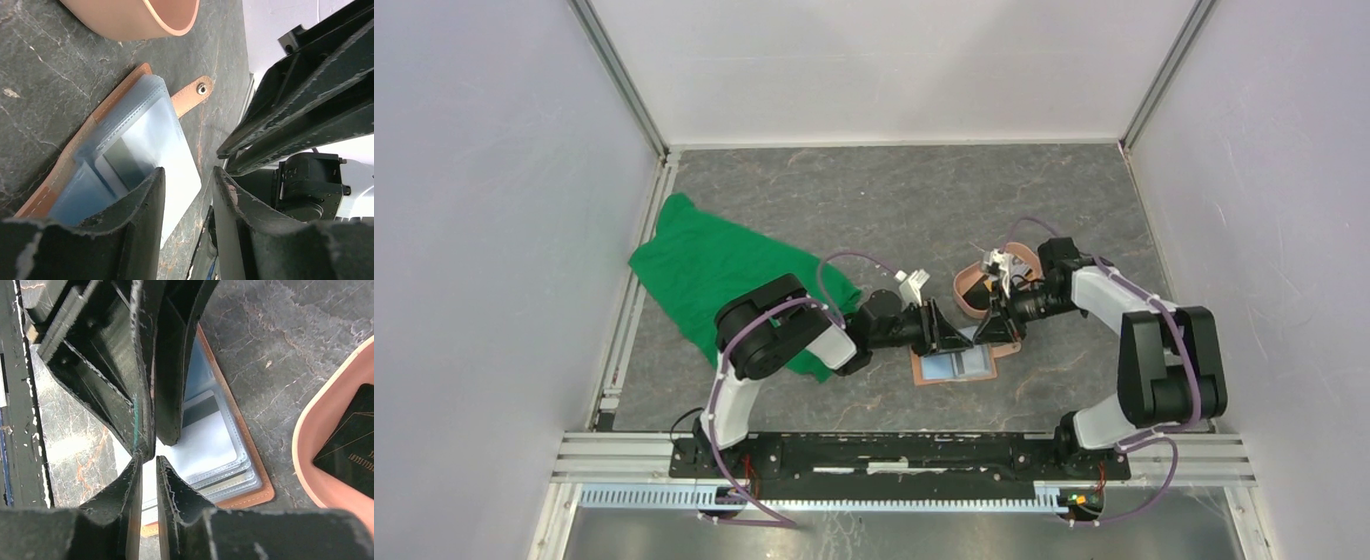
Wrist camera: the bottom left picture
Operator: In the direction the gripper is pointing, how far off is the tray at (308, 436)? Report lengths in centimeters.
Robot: 0.6 cm more.
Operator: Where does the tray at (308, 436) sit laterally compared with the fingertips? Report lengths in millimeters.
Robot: Best guess: 84 mm right.
